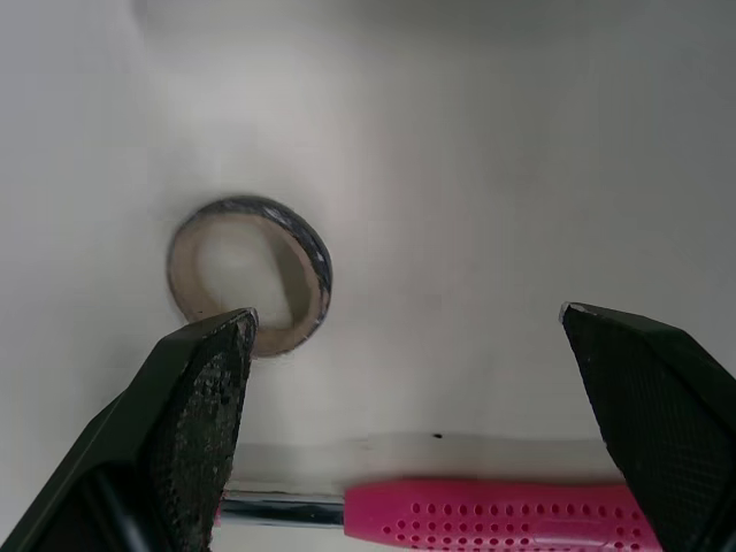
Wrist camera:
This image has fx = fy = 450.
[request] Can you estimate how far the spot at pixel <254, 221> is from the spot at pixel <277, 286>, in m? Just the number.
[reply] 0.020
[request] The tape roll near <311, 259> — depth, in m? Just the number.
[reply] 0.123
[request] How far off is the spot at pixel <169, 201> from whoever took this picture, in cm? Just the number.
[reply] 12.0
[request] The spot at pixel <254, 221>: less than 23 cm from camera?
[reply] Yes.
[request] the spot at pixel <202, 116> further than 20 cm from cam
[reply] No.
